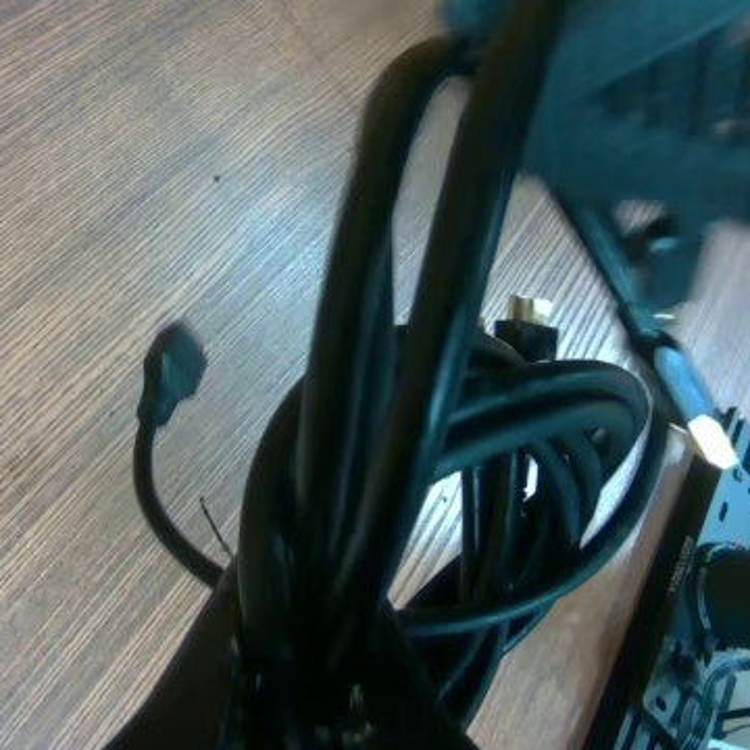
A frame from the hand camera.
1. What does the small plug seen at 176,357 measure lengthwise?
About 0.047 metres
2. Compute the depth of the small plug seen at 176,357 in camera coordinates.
About 0.319 metres
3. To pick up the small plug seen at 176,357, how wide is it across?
About 0.026 metres
